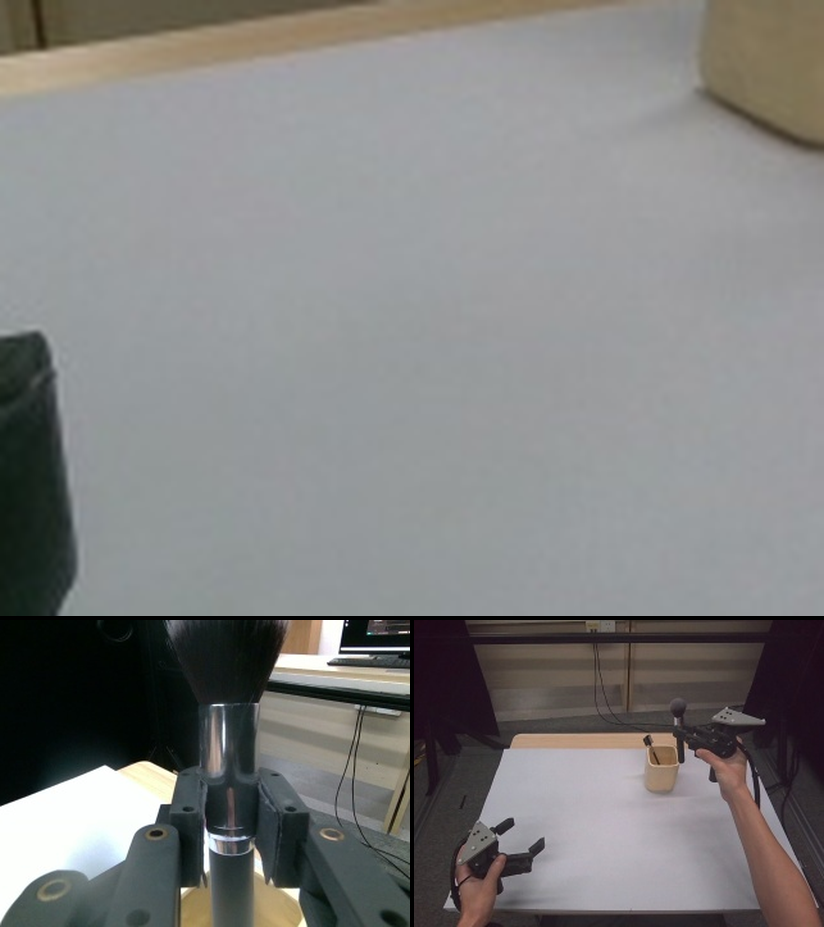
> What's the distance from my viewpoint to pixel (483, 126)?
426 mm.
> I want to know how far pixel (224, 220) is from the camera.
359 mm.
> Given 300 mm, is pixel (536, 592) nearer the camera than that?
Yes.
> Determine whether pixel (479, 8) or pixel (23, 143) is closer to the camera.
Pixel (23, 143).
> Does the gap between the lens and pixel (458, 427) exceed 200 mm?
Yes.
> How far back from the lens is pixel (184, 348)?
302 mm.
> From pixel (479, 8), how far is pixel (224, 220)?
281 mm.
